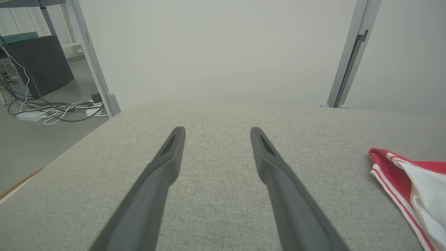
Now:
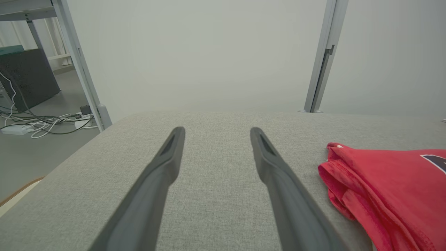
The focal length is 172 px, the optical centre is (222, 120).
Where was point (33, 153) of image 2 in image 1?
[45, 139]
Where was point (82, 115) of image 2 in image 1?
[93, 103]
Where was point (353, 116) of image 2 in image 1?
[392, 115]
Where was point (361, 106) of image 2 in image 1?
[393, 102]
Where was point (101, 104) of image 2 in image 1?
[110, 93]
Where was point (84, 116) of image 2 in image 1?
[96, 104]
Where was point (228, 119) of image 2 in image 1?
[242, 113]
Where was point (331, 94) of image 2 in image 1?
[359, 88]
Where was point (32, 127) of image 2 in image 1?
[46, 113]
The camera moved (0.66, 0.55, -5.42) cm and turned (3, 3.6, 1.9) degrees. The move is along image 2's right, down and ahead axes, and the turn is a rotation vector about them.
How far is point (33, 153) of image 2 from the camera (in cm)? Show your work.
Same point in image 1: (45, 139)
Lens distortion: too large to triangulate
Depth ≈ 96.9 cm
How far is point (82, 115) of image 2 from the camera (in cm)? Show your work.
Same point in image 1: (93, 103)
Lens distortion: small
Without the rotation = (93, 103) rotated by (-3, -3.6, -1.9) degrees = (75, 116)
Shift in x = 75 − 82 = -7 px, too small to triangulate
Depth ≈ 127.1 cm
